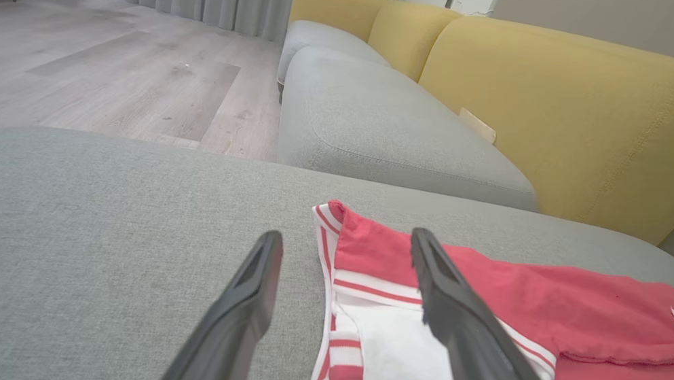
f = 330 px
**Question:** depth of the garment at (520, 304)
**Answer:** I'd say 24 cm.

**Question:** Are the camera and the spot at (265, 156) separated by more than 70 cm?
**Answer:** Yes.

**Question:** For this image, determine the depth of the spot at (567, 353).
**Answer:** About 22 cm.

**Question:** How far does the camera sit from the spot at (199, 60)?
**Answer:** 211 cm from the camera.

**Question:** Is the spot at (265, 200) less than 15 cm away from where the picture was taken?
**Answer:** No.

